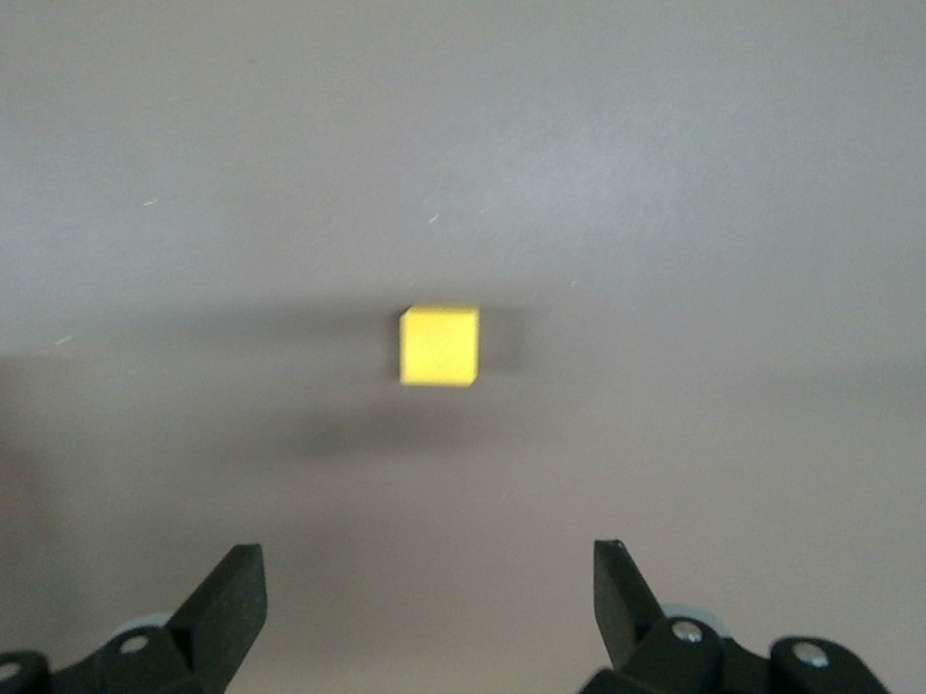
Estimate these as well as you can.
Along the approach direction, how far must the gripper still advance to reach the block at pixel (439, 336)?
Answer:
Approx. 22cm
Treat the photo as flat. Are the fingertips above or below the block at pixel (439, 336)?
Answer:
Below
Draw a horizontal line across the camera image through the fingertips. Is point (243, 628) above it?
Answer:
No
